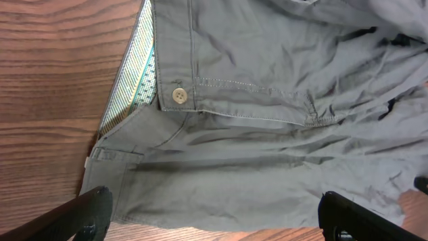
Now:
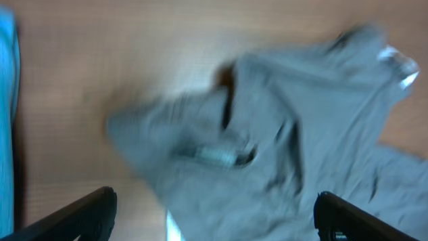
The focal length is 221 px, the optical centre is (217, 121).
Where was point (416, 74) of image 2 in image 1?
out of view
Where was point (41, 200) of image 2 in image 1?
out of view
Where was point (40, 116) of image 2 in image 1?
out of view
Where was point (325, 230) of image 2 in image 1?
on the gripper
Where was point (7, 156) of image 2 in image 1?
out of view
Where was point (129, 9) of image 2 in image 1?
out of view
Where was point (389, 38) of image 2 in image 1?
out of view
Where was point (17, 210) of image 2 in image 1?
out of view
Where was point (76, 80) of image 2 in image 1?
out of view
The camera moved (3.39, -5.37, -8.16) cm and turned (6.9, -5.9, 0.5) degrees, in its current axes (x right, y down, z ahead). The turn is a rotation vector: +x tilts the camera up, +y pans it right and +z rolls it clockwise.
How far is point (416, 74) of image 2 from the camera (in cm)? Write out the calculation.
In image 1: out of view, so can't triangulate
Depth ≈ 41.7 cm
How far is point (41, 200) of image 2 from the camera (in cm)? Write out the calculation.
In image 1: out of view, so can't triangulate
Depth ≈ 27.5 cm
